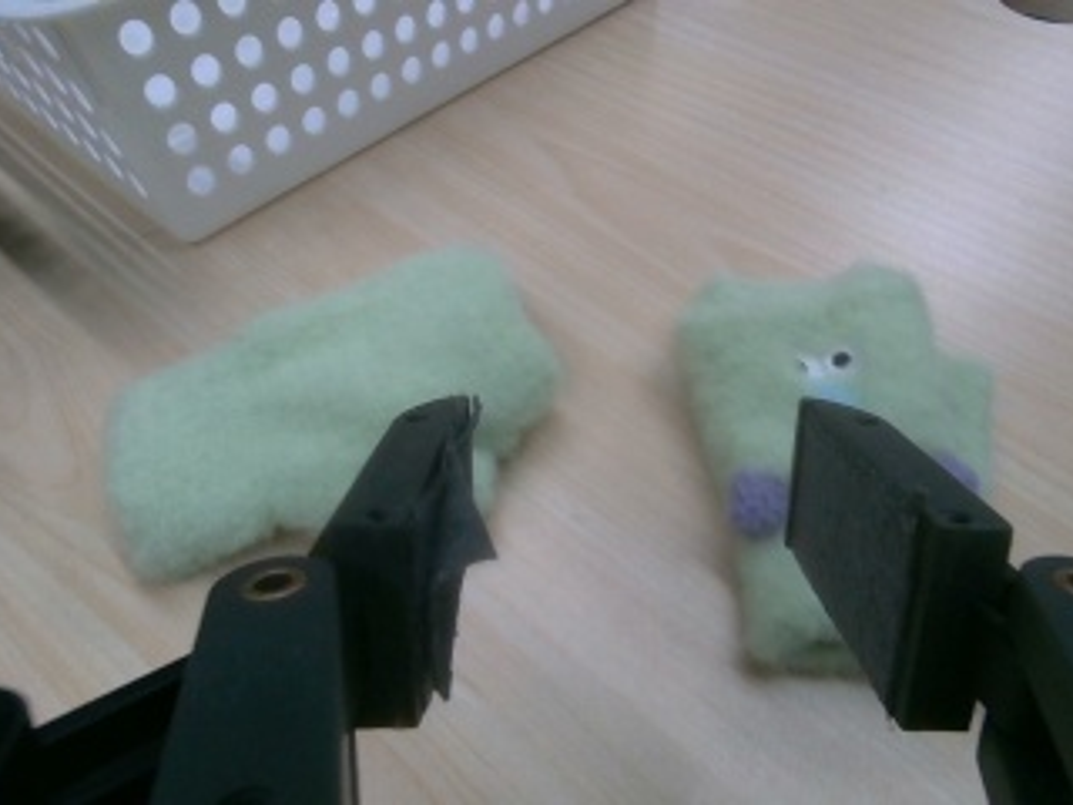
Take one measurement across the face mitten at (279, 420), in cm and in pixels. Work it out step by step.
Physical size ≈ 11.5 cm
Edge pixels: (107, 459), (556, 359)
Size in pixels = √((556 - 107)² + (459 - 359)²) = 460 px
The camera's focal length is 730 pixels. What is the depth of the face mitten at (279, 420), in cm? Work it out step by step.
Depth = focal length × physical size / size in pixels = 730 × 11.5 / 460 = 18.2 cm
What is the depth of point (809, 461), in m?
0.10
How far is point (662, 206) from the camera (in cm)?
26.3
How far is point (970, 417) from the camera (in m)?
0.19
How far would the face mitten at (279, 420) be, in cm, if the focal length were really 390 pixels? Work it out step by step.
Depth = focal length × physical size / size in pixels = 390 × 11.5 / 460 = 9.8 cm
